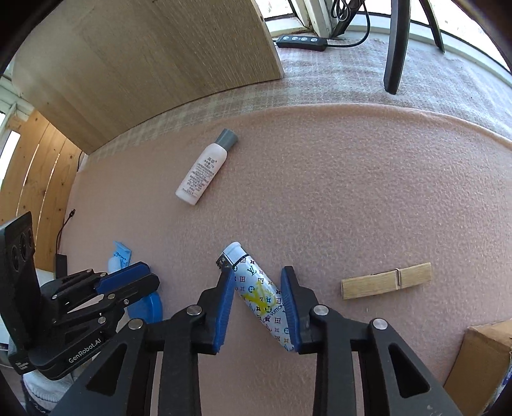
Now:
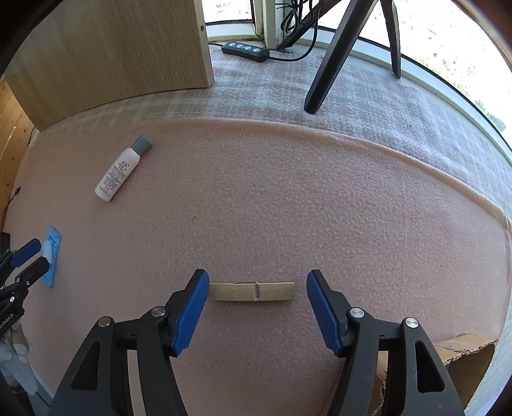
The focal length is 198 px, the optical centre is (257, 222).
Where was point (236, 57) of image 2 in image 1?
[294, 49]
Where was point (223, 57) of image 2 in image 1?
[281, 51]
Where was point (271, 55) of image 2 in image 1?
[329, 43]
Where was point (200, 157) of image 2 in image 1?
[302, 144]
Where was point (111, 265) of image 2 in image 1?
[204, 276]
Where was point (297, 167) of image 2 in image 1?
[402, 146]
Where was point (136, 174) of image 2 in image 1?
[226, 171]
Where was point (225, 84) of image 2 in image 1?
[298, 74]
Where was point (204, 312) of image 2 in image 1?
hidden
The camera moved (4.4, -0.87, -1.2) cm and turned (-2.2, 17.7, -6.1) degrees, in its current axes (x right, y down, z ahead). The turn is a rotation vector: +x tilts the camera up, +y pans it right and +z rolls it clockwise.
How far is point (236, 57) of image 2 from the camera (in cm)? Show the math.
In image 1: (294, 49)
Lens distortion: too large to triangulate
Depth by eye ≈ 18.8 cm
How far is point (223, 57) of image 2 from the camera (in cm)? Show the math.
In image 1: (281, 51)
Lens distortion: too large to triangulate
Depth by eye ≈ 19.0 cm
